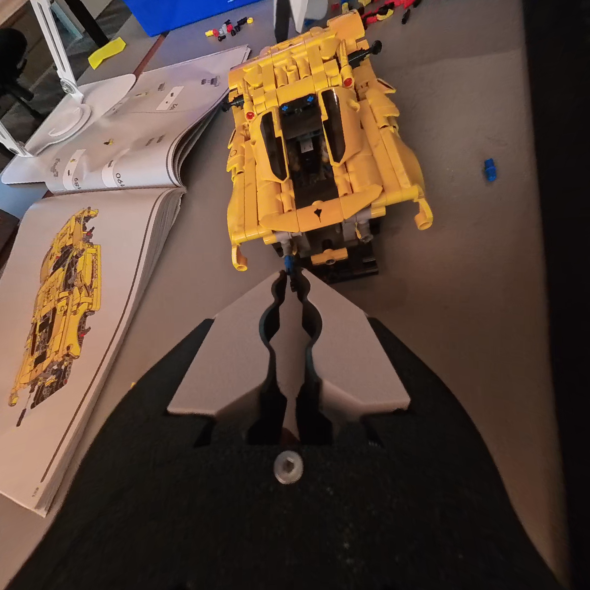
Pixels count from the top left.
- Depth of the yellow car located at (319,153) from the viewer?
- It's 15.8 centimeters away.
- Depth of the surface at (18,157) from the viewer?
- It's 38.8 centimeters away.
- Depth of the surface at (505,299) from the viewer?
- It's 13.9 centimeters away.
